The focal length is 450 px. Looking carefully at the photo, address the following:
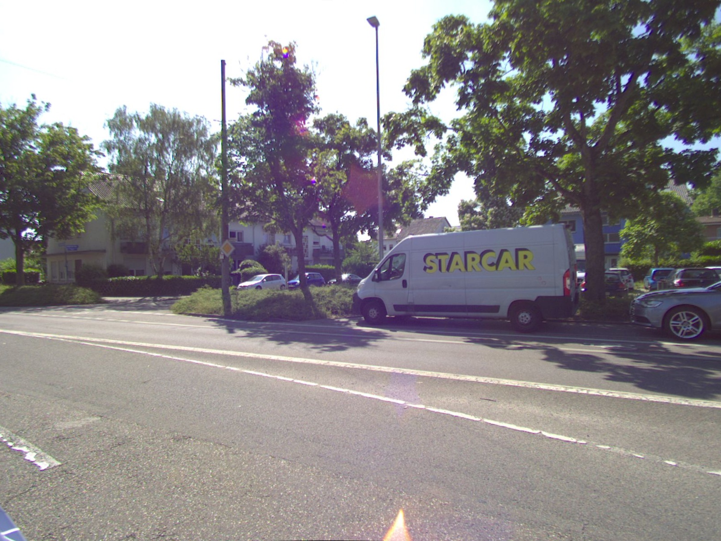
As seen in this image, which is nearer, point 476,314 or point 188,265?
point 476,314

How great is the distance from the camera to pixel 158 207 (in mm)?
29373

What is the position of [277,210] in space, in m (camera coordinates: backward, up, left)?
(-17.40, 2.28, 3.25)

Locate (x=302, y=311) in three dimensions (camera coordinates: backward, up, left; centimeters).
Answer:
(-1489, -132, 196)

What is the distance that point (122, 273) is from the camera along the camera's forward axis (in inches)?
1275

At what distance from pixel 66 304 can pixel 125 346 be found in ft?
59.9

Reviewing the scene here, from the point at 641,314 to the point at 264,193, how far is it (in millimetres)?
12517

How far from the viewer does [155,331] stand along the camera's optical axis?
1200 cm

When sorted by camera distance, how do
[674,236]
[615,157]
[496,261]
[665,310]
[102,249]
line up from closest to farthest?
[665,310], [496,261], [615,157], [674,236], [102,249]

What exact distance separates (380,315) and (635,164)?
27.6 ft

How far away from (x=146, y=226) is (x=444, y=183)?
23216mm

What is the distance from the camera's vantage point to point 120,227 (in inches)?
1130

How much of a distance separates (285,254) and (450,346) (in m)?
36.6

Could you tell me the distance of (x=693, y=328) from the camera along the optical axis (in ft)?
31.0

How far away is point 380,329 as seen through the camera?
12644mm

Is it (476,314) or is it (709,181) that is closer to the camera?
(476,314)

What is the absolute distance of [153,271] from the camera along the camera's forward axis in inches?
1220

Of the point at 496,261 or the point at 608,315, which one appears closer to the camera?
the point at 496,261

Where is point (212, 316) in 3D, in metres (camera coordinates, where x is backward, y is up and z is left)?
(-16.00, -1.61, 5.40)

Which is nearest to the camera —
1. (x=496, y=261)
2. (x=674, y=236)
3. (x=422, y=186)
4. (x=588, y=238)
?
(x=496, y=261)

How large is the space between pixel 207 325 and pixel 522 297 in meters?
9.05

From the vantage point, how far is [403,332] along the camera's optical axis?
461 inches

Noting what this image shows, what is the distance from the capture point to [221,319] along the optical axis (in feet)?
50.7
